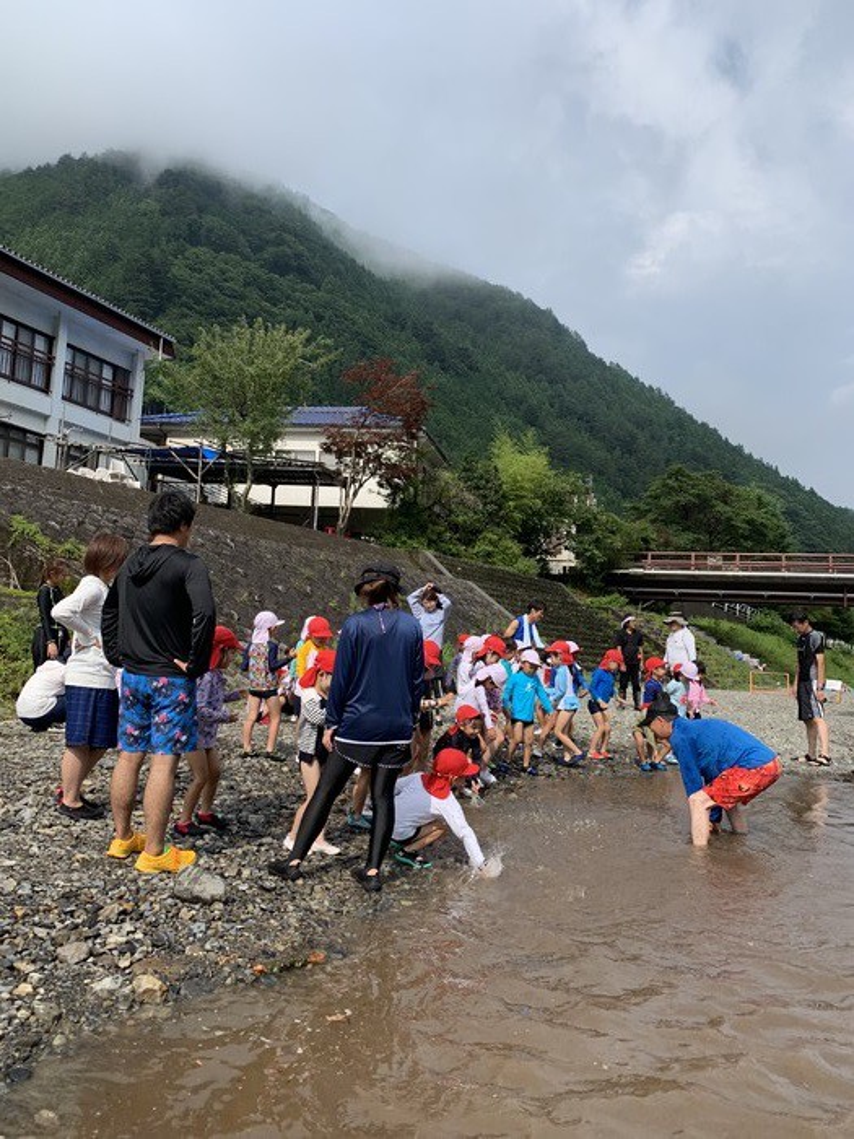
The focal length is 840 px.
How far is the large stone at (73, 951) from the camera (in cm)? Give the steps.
Edge pixels: (57, 956), (91, 949)
Real size ≈ 14.9 cm
Size in pixels = √((91 − 57)² + (956 − 949)²) = 35 px
Depth = focal length × real size ÷ size in pixels = 840 × 14.9 ÷ 35 = 357.6 cm
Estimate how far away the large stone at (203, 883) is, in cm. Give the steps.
Edge pixels: (173, 887), (227, 887)
Real size ≈ 28.1 cm
Size in pixels = 227 − 173 = 54 px
Depth = focal length × real size ÷ size in pixels = 840 × 28.1 ÷ 54 = 437.1 cm
